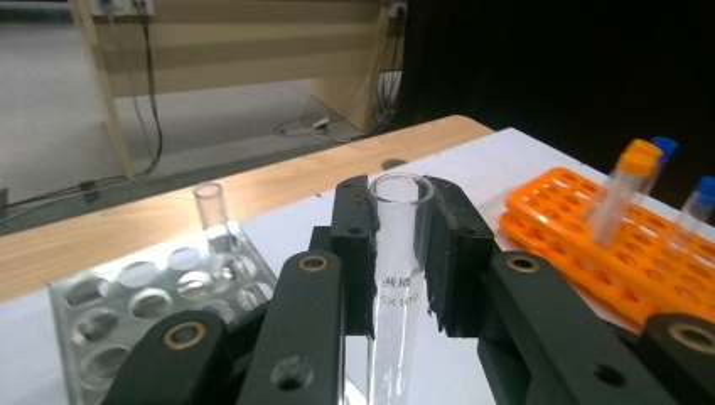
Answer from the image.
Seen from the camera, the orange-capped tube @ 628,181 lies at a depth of 0.9 feet.
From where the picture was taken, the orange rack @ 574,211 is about 1.2 feet away.
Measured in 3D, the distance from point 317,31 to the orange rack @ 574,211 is 4.9 feet.
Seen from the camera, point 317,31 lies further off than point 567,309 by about 5.0 feet.
